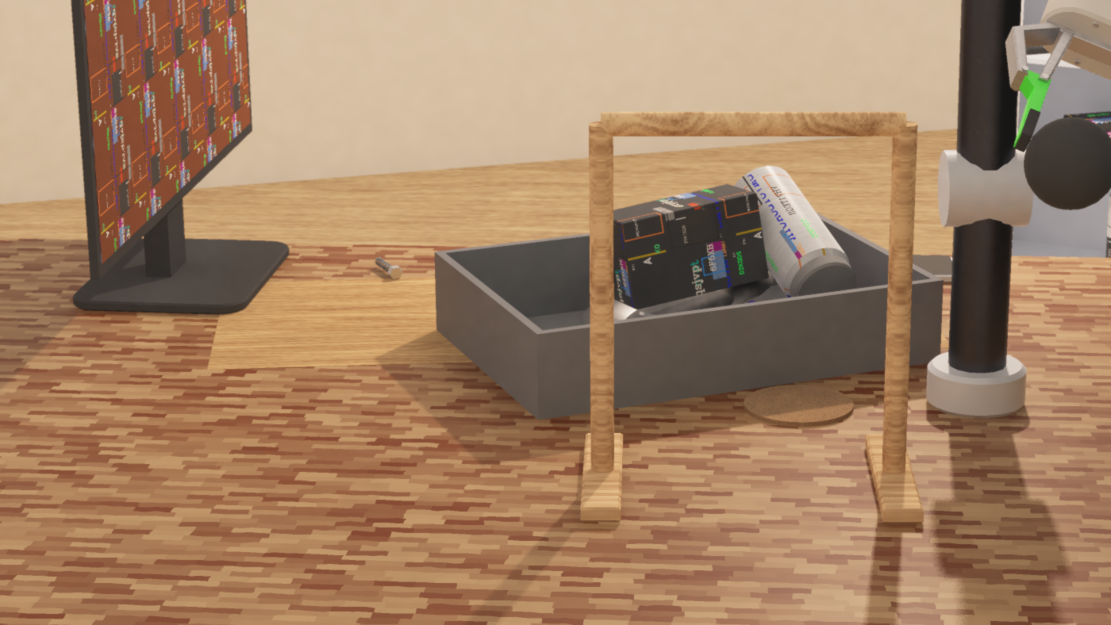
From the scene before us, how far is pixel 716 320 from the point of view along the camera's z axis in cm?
210.7

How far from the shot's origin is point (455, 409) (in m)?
2.098

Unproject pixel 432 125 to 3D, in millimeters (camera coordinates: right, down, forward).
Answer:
(-279, -422, 5640)

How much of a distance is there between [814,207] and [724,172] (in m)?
0.347

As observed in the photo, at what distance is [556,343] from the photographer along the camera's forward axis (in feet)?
6.748

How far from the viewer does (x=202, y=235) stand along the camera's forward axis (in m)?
5.179

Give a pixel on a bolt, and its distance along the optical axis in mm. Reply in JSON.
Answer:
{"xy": [390, 269], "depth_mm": 2451}

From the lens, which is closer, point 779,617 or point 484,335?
point 779,617

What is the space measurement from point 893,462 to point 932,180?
3695 mm

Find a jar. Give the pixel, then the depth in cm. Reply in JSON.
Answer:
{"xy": [796, 237], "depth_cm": 220.4}

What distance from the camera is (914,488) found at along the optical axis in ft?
6.195

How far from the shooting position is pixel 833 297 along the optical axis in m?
2.143

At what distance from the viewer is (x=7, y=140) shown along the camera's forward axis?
17.690 feet

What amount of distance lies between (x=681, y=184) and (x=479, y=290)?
338.6 cm

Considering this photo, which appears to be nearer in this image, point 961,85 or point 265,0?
point 961,85

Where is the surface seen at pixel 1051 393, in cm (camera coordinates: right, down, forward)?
(42.2, 6.8, 212.2)

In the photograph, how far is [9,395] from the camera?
214.3 cm

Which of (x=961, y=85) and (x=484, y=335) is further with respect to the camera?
(x=484, y=335)

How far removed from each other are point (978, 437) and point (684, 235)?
13.17 inches
